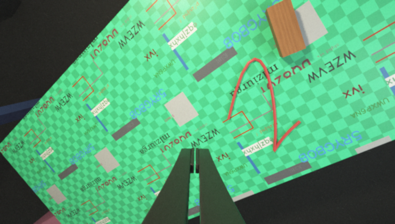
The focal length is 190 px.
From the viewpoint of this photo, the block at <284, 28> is 345 millimetres away.
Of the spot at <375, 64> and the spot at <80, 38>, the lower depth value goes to the spot at <375, 64>.
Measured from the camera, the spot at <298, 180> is 1225 millimetres away.
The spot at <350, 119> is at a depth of 399 millimetres.
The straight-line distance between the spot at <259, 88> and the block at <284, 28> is 129 millimetres.
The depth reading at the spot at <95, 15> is 1249 millimetres.
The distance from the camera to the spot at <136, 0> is 439 millimetres.
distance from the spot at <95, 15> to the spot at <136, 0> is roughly 1029 millimetres
